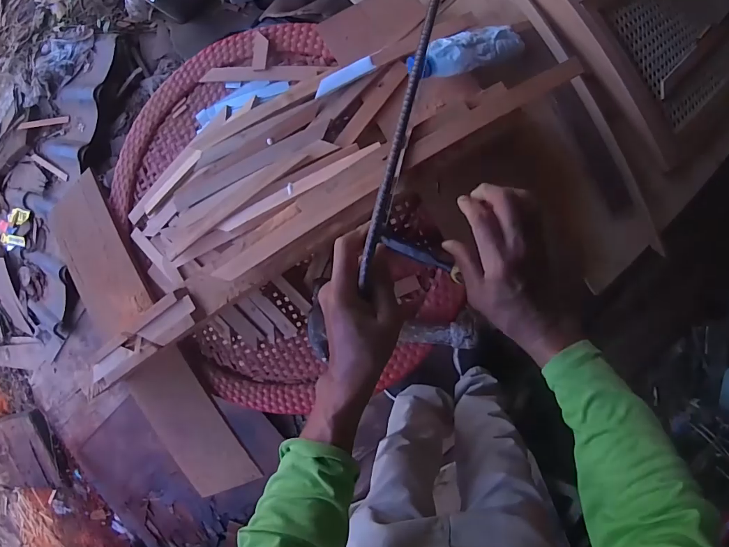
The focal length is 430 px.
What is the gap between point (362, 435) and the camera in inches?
48.72

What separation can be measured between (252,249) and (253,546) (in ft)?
1.052

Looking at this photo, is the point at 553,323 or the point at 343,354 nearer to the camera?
the point at 343,354

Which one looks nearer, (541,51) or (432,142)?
(432,142)

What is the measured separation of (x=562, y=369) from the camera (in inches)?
14.41

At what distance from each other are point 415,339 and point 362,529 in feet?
1.045

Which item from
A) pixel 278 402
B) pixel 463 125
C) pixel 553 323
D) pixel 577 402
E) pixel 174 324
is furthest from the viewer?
pixel 278 402

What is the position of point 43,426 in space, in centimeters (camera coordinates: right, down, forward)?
(-149.8, 70.8, 149.4)

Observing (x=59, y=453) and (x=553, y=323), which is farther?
(x=59, y=453)

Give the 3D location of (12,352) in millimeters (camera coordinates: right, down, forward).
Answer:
(-1650, 362, 1485)

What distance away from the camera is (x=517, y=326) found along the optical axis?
0.398 m

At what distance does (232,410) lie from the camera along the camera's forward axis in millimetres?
1184

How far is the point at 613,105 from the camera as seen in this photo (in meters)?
0.534

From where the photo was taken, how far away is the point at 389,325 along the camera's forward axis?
15.90 inches

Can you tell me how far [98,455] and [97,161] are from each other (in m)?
1.124

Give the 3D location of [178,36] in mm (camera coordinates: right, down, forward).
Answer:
(-614, -792, 1174)

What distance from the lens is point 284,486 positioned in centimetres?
36.9

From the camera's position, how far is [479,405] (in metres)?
1.007

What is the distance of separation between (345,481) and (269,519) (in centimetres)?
8.4

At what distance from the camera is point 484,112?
1.418 ft

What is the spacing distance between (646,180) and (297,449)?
0.596 m

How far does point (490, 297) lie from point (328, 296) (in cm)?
15.6

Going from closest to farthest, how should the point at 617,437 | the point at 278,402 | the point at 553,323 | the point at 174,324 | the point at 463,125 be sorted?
1. the point at 617,437
2. the point at 463,125
3. the point at 174,324
4. the point at 553,323
5. the point at 278,402
